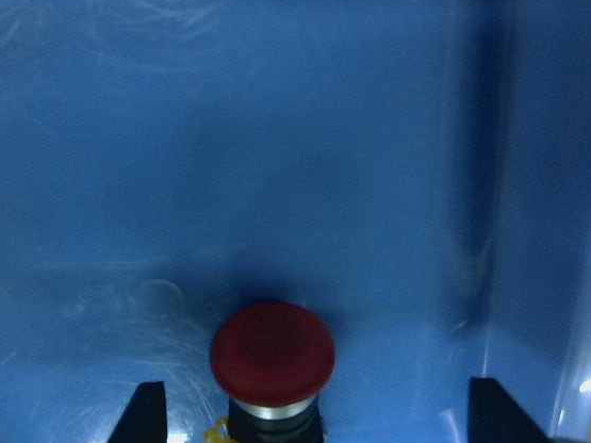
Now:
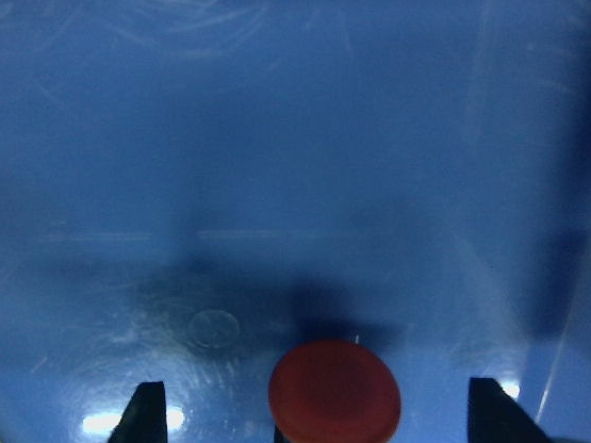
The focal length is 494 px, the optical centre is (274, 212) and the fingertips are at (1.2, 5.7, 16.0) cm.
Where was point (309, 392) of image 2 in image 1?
[248, 349]
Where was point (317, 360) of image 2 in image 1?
[257, 321]
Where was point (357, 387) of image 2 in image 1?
[293, 341]
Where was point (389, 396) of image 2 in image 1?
[322, 346]
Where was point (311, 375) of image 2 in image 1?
[250, 334]
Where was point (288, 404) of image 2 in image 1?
[227, 361]
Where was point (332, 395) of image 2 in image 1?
[270, 350]
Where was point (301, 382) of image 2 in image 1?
[241, 342]
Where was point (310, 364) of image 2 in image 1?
[250, 325]
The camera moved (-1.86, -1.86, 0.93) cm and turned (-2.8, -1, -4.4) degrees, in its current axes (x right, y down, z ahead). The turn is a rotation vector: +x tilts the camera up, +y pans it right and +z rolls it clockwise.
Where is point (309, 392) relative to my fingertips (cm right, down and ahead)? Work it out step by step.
Match in image 1: (248, 349)
Lens distortion: small
Corrected for the turn = (248, 349) rotated by (2.8, 1, 4.4) degrees = (248, 321)
Parallax in y = 321 − 392 = -71 px
Pixels from centre = 321 − 212 = 109 px
Depth = (focal length × move down − pixels from centre × move ahead) ÷ parallax = (494 × (-1.86) − 109 × 0.93) ÷ (-71) = (-918.84 − 101.37) ÷ (-71) = -1020.21 ÷ (-71) = 14.4 cm
Right of the camera = (x − centre x) × depth ÷ focal length = (309 − 274) × 14.4 ÷ 494 = 1.0 cm
Down from the camera = (y − centre y) × depth ÷ focal length = (392 − 212) × 14.4 ÷ 494 = 5.2 cm
Offset = (right, down, depth) − fingertips = (1.0, 5.2, 14.4) − (1.2, 5.7, 16.0) = (-0.2, -0.5, -1.6) cm
Would the fingertips close on that exact spot? yes
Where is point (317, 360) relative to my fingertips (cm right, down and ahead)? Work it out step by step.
Match in image 1: (257, 321)
Lens distortion: small
Corrected for the turn = (257, 321) rotated by (2.8, 1, 4.4) degrees = (258, 295)
Parallax in y = 295 − 360 = -65 px
Pixels from centre = 295 − 212 = 83 px
Depth = (focal length × move down − pixels from centre × move ahead) ÷ parallax = (494 × (-1.86) − 83 × 0.93) ÷ (-65) = (-918.84 − 77.19) ÷ (-65) = -996.03 ÷ (-65) = 15.3 cm
Right of the camera = (x − centre x) × depth ÷ focal length = (317 − 274) × 15.3 ÷ 494 = 1.3 cm
Down from the camera = (y − centre y) × depth ÷ focal length = (360 − 212) × 15.3 ÷ 494 = 4.6 cm
Offset = (right, down, depth) − fingertips = (1.3, 4.6, 15.3) − (1.2, 5.7, 16.0) = (0.1, -1.1, -0.7) cm
Would the fingertips close on that exact spot? maybe
